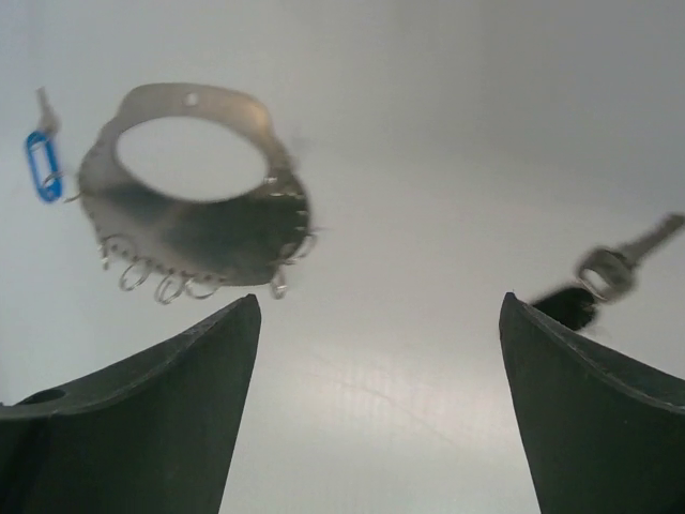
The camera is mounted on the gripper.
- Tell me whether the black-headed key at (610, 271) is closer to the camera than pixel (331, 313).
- Yes.
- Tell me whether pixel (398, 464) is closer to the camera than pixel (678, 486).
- No.
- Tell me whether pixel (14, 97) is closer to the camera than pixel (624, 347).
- No.
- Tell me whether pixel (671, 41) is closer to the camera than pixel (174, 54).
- Yes.
